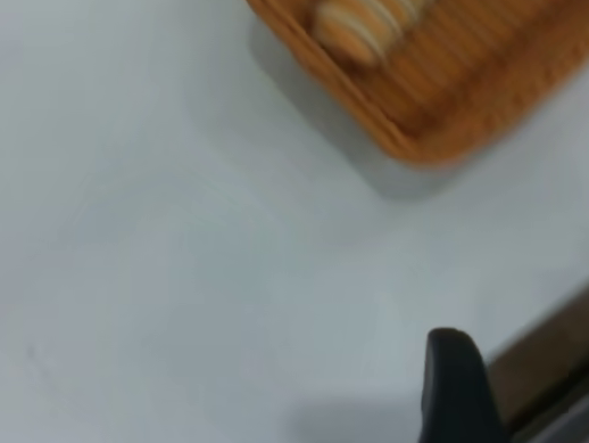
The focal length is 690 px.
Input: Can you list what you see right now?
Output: A woven basket, a striped bread-like item, a pale surface, a dark gripper finger, and a brown and dark object at the lower right.
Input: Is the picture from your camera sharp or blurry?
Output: It is quite blurry, with soft edges throughout.
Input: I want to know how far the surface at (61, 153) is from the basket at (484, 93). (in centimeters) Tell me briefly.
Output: Around 31.9 centimetres.
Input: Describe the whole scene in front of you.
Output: I'm looking at a mostly empty, pale surface, with an orange-brown woven basket partly in view at the top right. Inside it is a tan item with lighter stripes that looks like bread or a pastry. A dark gripper finger shows at the bottom, next to a brown and dark object that is cut off by the right edge.
